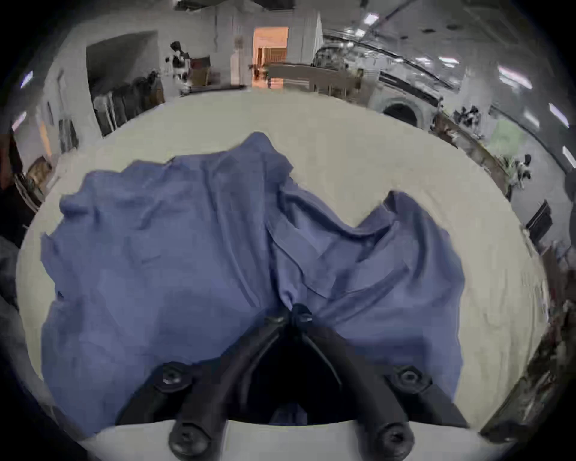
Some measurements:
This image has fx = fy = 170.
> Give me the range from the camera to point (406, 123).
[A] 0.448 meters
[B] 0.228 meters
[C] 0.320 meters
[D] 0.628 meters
[D] 0.628 meters
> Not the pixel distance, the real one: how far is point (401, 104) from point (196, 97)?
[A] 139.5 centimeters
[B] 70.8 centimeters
[A] 139.5 centimeters
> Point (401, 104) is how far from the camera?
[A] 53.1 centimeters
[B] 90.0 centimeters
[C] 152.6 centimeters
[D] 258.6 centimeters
[B] 90.0 centimeters
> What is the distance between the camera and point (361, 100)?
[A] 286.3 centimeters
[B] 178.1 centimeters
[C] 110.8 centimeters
[C] 110.8 centimeters
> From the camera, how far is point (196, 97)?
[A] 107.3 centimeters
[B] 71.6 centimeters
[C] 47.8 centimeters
[C] 47.8 centimeters
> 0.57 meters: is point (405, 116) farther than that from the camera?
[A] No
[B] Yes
[B] Yes
